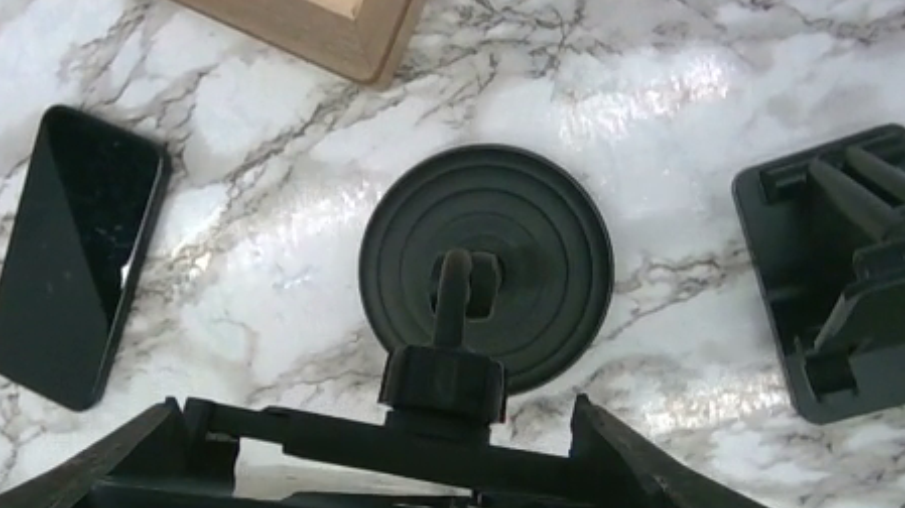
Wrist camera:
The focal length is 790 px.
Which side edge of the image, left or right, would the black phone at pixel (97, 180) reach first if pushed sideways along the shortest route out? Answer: left
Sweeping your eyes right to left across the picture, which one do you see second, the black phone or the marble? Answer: the black phone
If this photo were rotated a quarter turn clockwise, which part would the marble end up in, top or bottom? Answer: bottom
